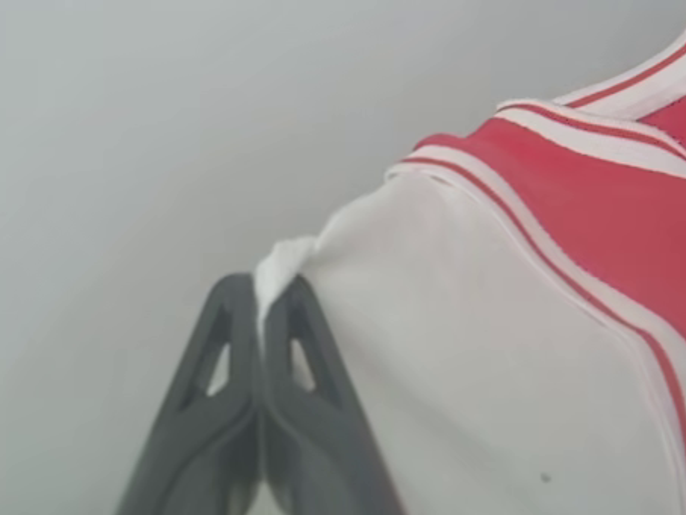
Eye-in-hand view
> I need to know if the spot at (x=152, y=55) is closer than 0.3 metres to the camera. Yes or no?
No
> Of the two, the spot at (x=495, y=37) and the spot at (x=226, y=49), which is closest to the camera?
I'd say the spot at (x=226, y=49).
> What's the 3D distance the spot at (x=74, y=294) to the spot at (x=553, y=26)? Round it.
Estimated: 0.40 metres.
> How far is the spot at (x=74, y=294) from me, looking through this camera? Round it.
About 0.49 metres from the camera.
